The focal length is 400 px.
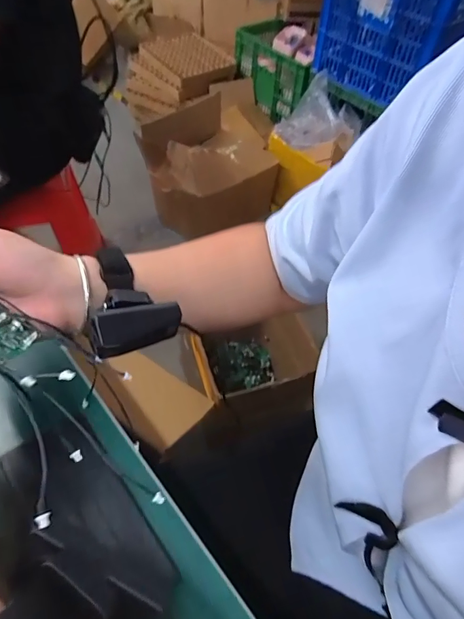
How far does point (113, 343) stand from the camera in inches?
11.43

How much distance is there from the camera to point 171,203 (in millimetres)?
1408

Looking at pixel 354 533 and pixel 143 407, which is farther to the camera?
pixel 143 407

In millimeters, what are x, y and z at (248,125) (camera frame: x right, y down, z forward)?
(62, -713, 1656)

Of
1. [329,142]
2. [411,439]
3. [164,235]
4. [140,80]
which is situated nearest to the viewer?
[411,439]

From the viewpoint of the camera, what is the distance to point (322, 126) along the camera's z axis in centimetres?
141.7

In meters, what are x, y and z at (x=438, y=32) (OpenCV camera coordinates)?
(0.557, -0.741, 1.172)

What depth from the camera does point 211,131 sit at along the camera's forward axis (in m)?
1.49

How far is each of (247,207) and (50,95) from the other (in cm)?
75.7

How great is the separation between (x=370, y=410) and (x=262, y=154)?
139.6 centimetres

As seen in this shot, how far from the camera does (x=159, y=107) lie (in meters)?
1.83

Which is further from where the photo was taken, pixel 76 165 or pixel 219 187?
pixel 219 187

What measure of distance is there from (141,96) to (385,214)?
1.82 m

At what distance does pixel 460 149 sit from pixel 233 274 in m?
0.20

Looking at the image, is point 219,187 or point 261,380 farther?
point 219,187

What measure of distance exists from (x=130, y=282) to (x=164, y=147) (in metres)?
1.17

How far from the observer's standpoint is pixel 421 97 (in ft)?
0.83

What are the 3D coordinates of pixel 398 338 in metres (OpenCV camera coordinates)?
(0.101, 0.019, 0.249)

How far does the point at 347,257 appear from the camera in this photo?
0.28 m

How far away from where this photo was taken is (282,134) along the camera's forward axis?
58.07 inches

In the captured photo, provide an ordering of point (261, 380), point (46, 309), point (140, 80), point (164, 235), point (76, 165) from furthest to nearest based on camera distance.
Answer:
point (140, 80)
point (164, 235)
point (261, 380)
point (76, 165)
point (46, 309)

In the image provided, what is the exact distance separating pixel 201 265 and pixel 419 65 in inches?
47.78

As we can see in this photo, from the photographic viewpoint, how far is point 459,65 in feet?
0.77
